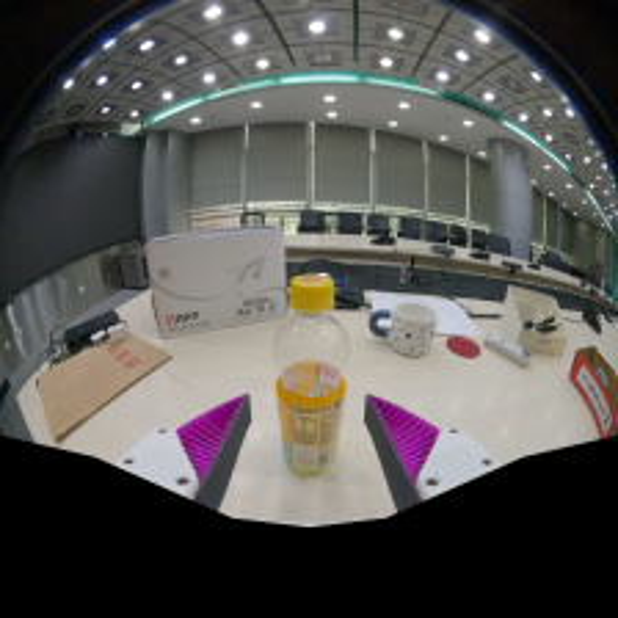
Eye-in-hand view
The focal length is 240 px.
(1) what is distance of pixel (x=434, y=158) to the camera
Solution: 434 cm
(2) Pick the nearer of pixel (x=222, y=307) and pixel (x=437, y=191).
Solution: Pixel (x=222, y=307)
(3) Is pixel (x=442, y=412) nearer the camera than pixel (x=368, y=128), or is it the reverse?
Solution: Pixel (x=442, y=412)
(4) So how far away from us is pixel (x=368, y=150) in this picture?
Solution: 429 cm
